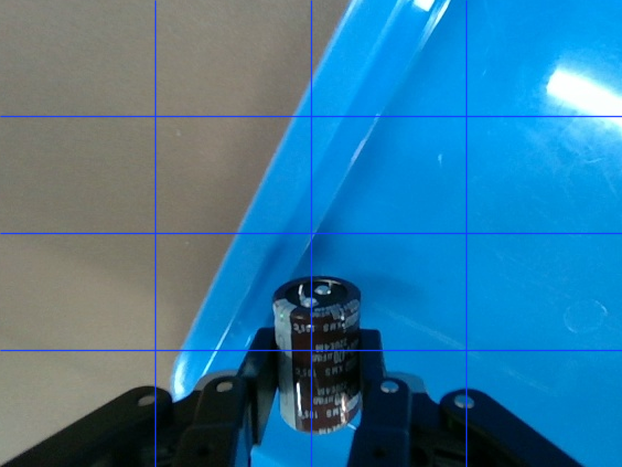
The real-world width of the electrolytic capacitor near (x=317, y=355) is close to 1 inch.
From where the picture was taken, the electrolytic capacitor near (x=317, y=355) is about 5 inches away.
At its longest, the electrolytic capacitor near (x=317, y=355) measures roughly 2 inches.
